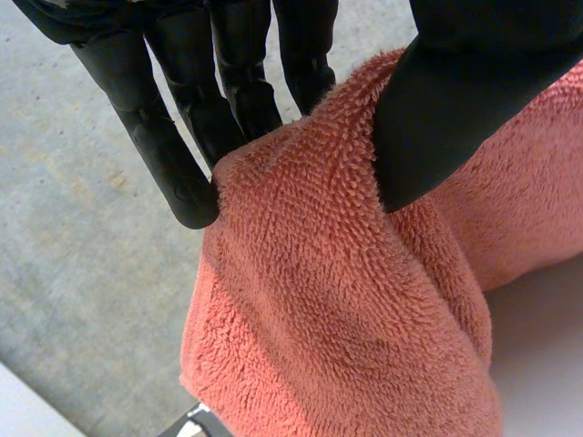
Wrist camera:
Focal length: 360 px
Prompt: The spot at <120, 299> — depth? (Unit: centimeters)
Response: 59.2 cm

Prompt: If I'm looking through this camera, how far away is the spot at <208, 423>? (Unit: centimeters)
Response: 43.4 cm

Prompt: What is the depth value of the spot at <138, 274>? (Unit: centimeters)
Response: 59.6 cm

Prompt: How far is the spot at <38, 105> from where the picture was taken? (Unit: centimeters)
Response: 55.7 cm

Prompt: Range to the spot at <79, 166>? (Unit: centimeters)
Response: 57.2 cm

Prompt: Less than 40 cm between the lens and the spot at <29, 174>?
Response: no

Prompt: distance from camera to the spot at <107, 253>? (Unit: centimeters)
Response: 58.6 cm

